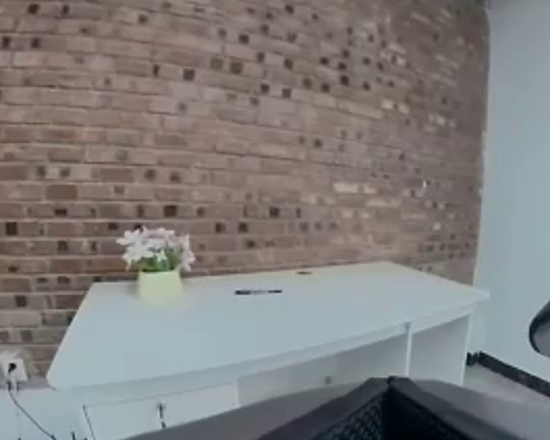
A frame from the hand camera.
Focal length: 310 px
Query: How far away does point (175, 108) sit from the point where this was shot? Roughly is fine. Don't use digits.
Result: one hundred fourteen centimetres
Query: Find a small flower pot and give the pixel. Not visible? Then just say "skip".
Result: (158, 268)
